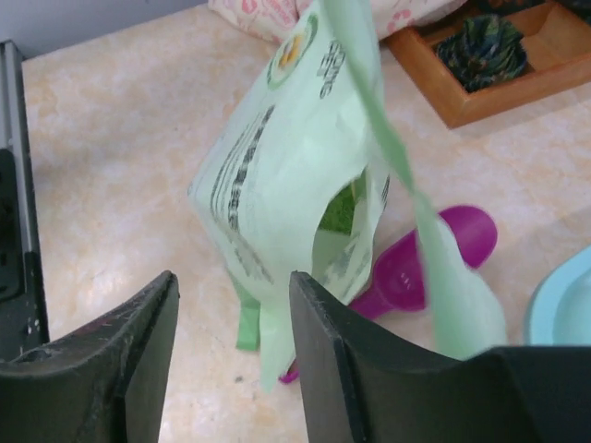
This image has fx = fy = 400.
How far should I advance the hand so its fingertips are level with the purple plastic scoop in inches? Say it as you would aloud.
four inches

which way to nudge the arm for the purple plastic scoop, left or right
right

